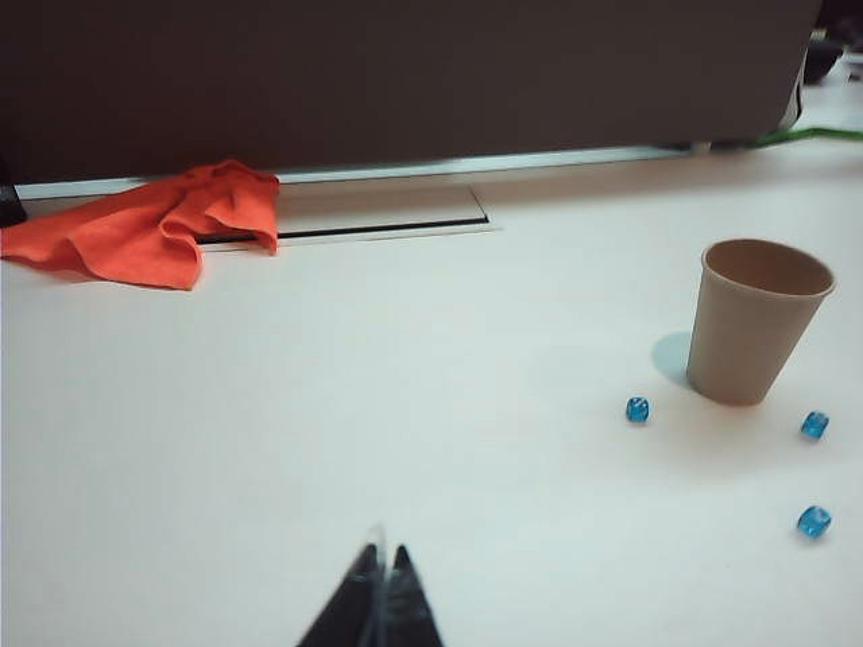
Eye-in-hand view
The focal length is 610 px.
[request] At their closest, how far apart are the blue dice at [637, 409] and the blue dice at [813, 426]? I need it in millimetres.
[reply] Approx. 96 millimeters.
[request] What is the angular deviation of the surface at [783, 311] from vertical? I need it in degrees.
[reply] Approx. 7°.
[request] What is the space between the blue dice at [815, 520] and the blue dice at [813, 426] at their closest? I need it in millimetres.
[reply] Approx. 69 millimeters.
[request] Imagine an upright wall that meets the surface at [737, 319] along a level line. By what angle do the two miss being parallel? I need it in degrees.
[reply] Approx. 8°.
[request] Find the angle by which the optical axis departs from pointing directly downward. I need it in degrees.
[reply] Approx. 54°.
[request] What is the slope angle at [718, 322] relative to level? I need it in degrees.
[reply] Approx. 81°.
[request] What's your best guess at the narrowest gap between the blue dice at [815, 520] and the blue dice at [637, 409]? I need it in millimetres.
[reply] Approx. 99 millimeters.
